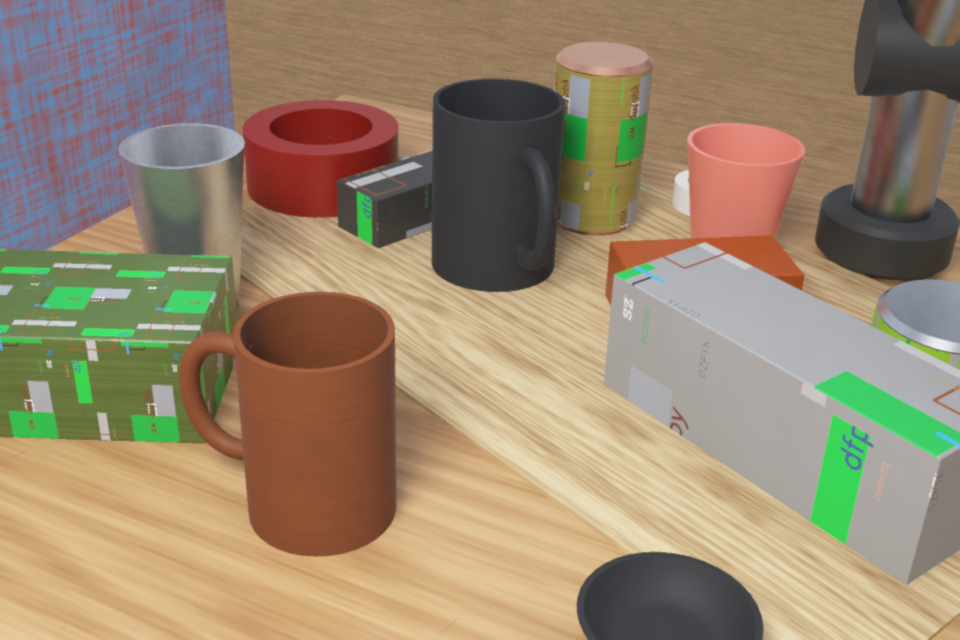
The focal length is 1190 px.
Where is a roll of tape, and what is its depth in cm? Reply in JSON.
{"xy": [313, 168], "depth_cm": 83.3}
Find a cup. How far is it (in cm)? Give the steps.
Pixel: (187, 193)
Edges: (134, 213), (241, 217)
Apparent size = √((241 - 134)² + (217 - 213)²) = 107 px
Actual size ≈ 6.0 cm
Depth = focal length · actual size / apparent size = 1190 · 6.0 / 107 = 66.7 cm
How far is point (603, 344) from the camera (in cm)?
70.9
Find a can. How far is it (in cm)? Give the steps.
Pixel: (602, 135)
Edges: (593, 235), (605, 42)
Apparent size = √((605 - 593)² + (235 - 42)²) = 193 px
Actual size ≈ 13.2 cm
Depth = focal length · actual size / apparent size = 1190 · 13.2 / 193 = 81.4 cm
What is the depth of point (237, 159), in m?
0.680
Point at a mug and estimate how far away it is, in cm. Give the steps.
Pixel: (495, 183)
Edges: (494, 291), (499, 79)
Apparent size = √((499 - 494)² + (291 - 79)²) = 212 px
Actual size ≈ 14.0 cm
Depth = focal length · actual size / apparent size = 1190 · 14.0 / 212 = 78.6 cm
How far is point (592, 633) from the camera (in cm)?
48.1
